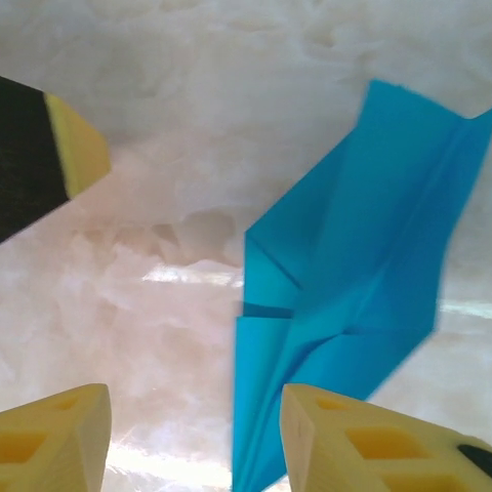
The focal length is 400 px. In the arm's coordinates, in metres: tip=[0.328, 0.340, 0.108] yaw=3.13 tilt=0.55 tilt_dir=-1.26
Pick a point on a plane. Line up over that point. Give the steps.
Plane: pixel (347, 278)
Where the gripper would land: (233, 339)
Error right in the picture ≈ 0.052 m
Error up in the picture ≈ 0.028 m
Picture right, in the arm's axes = (cos(yaw), sin(yaw)) = (cos(3.13), sin(3.13)) = (-1.000, 0.012)
Picture up, in the arm's axes = (-sin(yaw), cos(yaw)) = (-0.012, -1.000)
Move = error right × picture right + error up × picture up = 0.052 × (-1.000, 0.012) + 0.028 × (-0.012, -1.000) = (-0.052, -0.027) m
New position = tip + move = (0.328, 0.340) + (-0.052, -0.027) = (0.276, 0.313) m
Length of the move = √((-0.052)² + (-0.027)²) = 0.059 m
Lined up before the move (within 0.02 m)? 0.059 ≥ 0.02, so no
